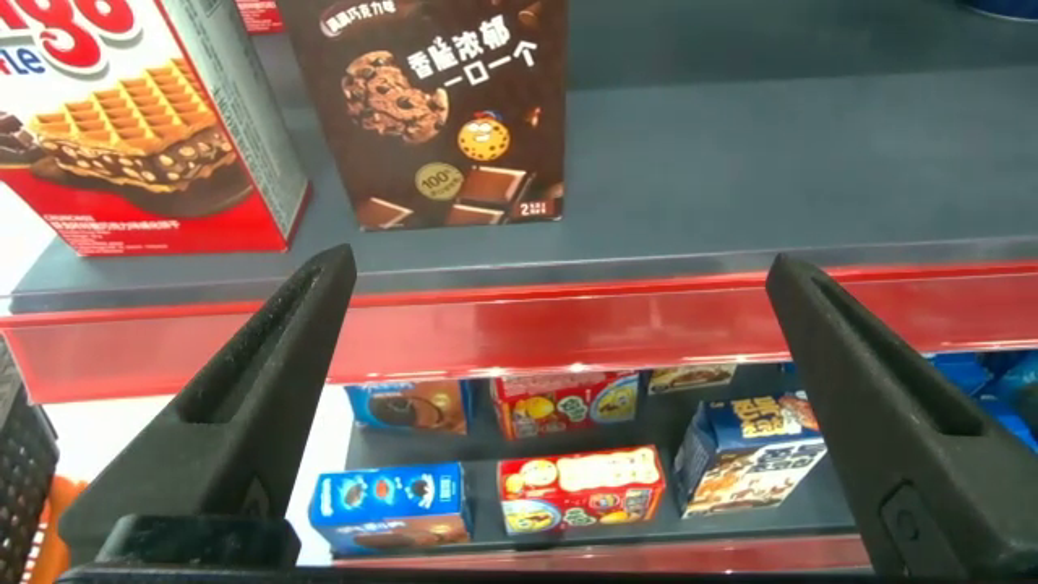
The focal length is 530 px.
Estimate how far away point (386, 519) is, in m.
0.440
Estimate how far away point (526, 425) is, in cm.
53.3
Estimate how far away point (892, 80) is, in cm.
29.1
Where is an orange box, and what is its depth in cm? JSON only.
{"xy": [586, 489], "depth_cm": 44.9}
